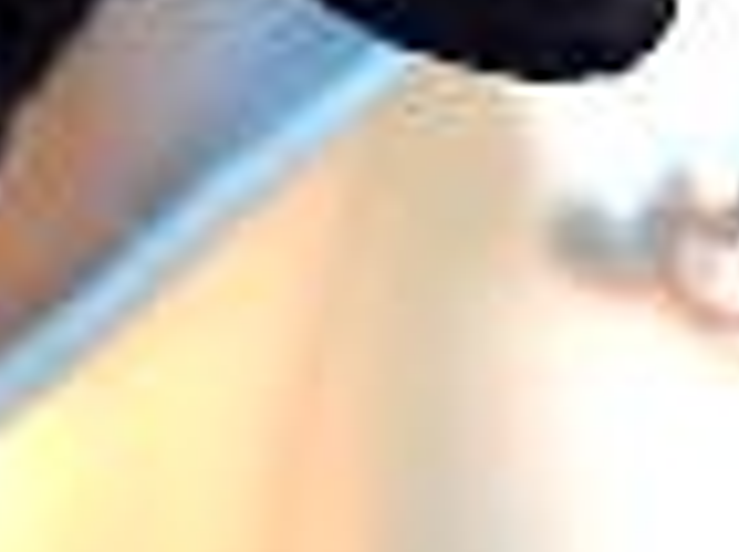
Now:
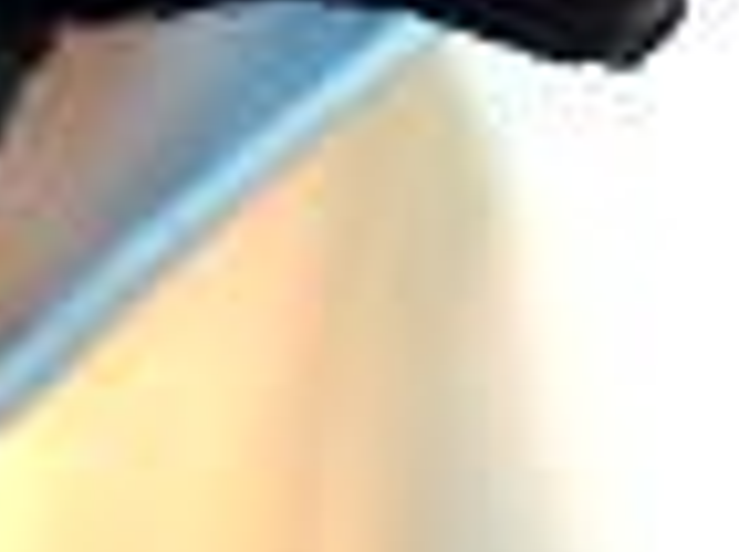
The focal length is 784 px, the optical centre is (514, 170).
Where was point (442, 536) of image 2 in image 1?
[468, 499]
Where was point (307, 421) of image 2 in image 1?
[341, 383]
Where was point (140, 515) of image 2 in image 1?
[176, 471]
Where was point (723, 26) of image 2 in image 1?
out of view
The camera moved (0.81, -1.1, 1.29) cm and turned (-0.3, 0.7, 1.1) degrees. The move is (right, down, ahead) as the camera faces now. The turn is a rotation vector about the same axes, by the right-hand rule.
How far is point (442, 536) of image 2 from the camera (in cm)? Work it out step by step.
Same point in image 1: (468, 499)
Lens distortion: too large to triangulate
Estimated depth ≈ 27.7 cm
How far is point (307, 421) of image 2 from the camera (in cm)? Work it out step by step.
Same point in image 1: (341, 383)
Lens distortion: too large to triangulate
Estimated depth ≈ 26.3 cm
